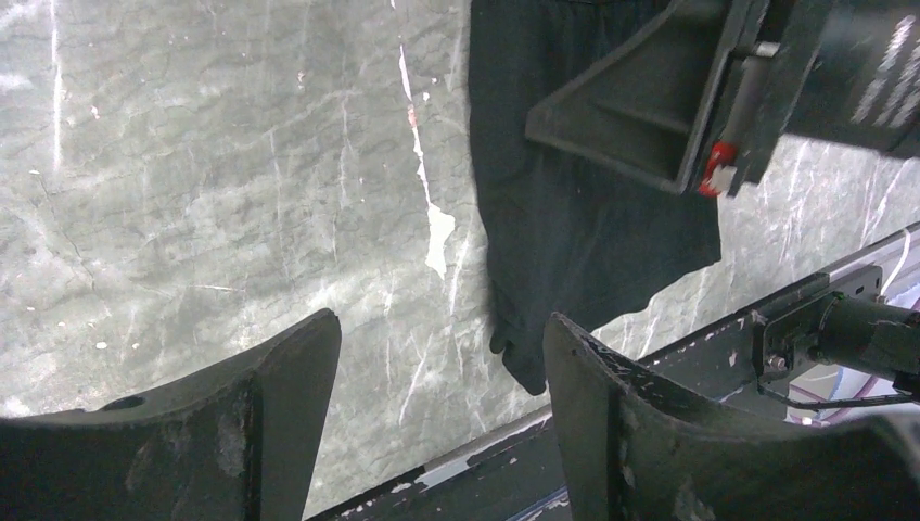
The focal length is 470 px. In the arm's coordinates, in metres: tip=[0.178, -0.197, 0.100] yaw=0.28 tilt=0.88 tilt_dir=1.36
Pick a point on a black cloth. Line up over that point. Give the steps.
Black cloth: pixel (596, 238)
Going straight down, the gripper lands at: (354, 275)
Gap right in the picture ~ 0.146 m
Gap up in the picture ~ 0.013 m
Picture right, in the arm's axes = (cos(yaw), sin(yaw)) = (cos(0.28), sin(0.28)) = (0.961, 0.276)
Picture up, in the arm's axes = (-sin(yaw), cos(yaw)) = (-0.276, 0.961)
Move = gap right * picture right + gap up * picture up = 0.146 * (0.961, 0.276) + 0.013 * (-0.276, 0.961) = (0.137, 0.053) m
New position = tip + move = (0.178, -0.197) + (0.137, 0.053) = (0.315, -0.144) m
Distance to move = sqrt(0.137**2 + 0.053**2) = 0.147 m
Lined up before the move (within 0.02 m)? 0.147 >= 0.02, so no
